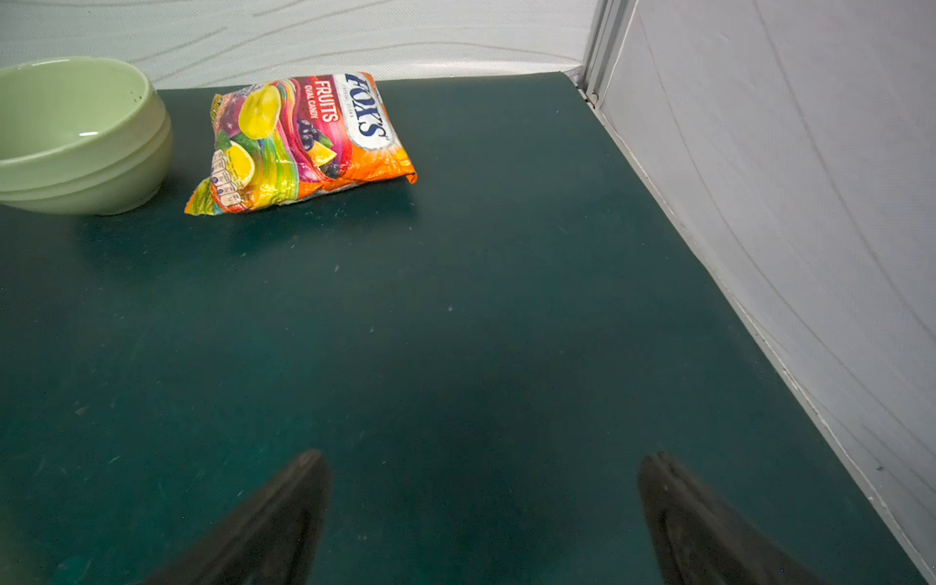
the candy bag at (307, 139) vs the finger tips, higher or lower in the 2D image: higher
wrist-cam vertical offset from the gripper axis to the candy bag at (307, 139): 7.1 cm up
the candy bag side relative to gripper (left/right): left
